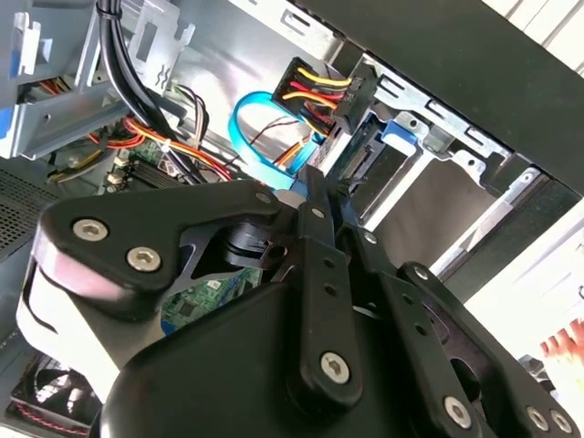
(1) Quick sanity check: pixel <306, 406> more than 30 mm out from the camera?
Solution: Yep
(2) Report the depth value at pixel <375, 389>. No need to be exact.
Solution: 73 mm
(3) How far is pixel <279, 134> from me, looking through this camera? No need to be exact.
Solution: 339 mm
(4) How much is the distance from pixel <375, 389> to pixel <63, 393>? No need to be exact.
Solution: 360 mm
